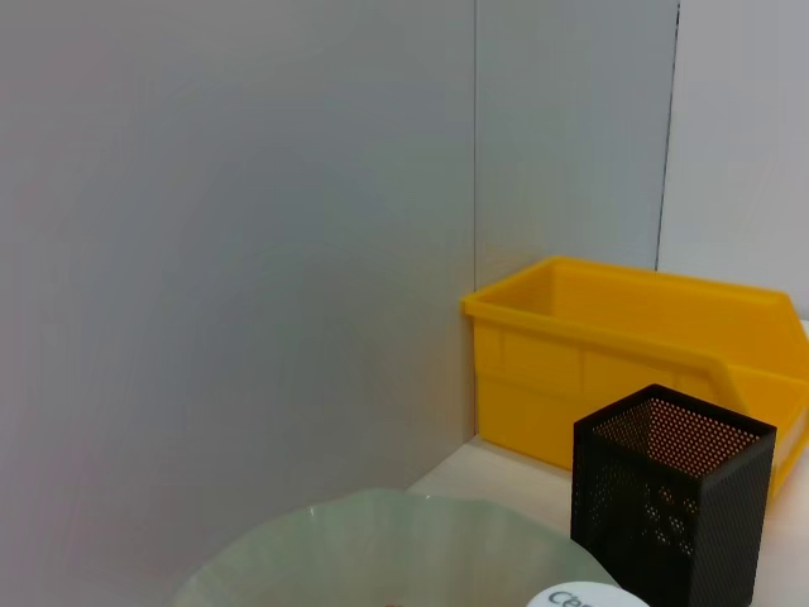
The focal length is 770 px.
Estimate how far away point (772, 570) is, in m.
0.45
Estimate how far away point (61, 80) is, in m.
0.29
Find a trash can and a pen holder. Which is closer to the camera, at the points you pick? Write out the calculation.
Trash can: at (631, 340), depth ≈ 48.0 cm
Pen holder: at (671, 506), depth ≈ 36.1 cm
Comparison: 36.1 < 48.0
Closer: pen holder
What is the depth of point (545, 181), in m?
0.64
